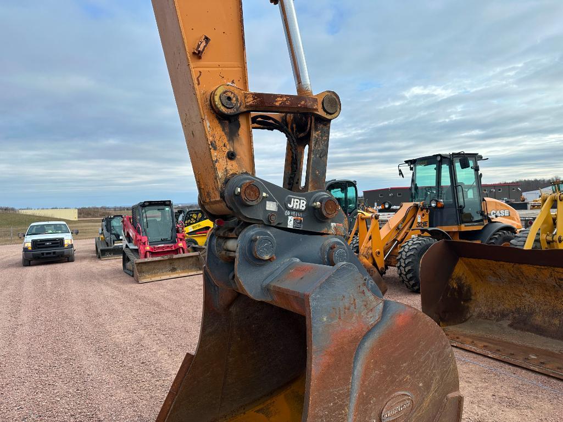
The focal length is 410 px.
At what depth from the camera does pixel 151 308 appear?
781cm

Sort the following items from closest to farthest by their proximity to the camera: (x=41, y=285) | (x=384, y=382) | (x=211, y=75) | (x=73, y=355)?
(x=384, y=382), (x=211, y=75), (x=73, y=355), (x=41, y=285)

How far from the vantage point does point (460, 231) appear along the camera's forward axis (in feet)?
28.9

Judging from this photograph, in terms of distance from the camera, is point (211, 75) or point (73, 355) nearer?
point (211, 75)

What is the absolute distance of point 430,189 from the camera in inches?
348

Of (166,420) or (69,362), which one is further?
(69,362)

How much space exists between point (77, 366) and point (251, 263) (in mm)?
3850

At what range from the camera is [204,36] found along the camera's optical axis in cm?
234

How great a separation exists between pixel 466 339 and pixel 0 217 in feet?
165

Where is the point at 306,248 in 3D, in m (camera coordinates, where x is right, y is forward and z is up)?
(0.14, 2.33, -0.22)

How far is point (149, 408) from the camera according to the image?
3.71m

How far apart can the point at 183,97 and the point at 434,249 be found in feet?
12.2

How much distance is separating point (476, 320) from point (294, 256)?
12.4 feet

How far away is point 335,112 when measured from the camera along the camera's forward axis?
257 centimetres

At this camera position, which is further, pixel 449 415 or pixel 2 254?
pixel 2 254

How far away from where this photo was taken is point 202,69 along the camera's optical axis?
2326 millimetres

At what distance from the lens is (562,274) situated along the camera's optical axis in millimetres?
4387

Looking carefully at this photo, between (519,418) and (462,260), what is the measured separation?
2139mm

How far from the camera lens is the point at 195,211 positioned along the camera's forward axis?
16.8 m

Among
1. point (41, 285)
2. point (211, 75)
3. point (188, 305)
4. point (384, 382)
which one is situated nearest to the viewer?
point (384, 382)

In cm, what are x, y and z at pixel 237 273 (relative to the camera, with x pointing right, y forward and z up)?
(-23, 213, -33)

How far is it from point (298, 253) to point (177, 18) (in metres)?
1.47

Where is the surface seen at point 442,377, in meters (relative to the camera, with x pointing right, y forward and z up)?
(0.85, 2.14, -0.87)
